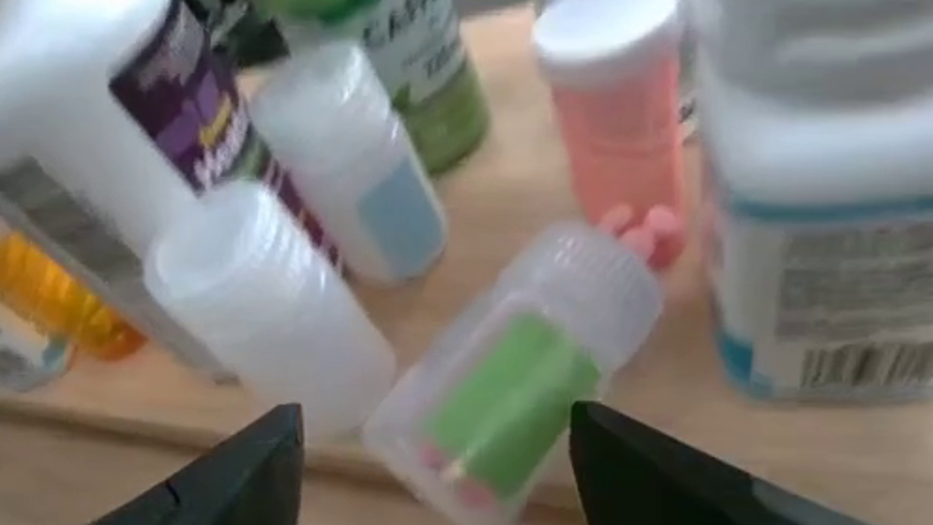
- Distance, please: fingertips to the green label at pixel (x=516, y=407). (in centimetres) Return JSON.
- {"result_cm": 1.3}
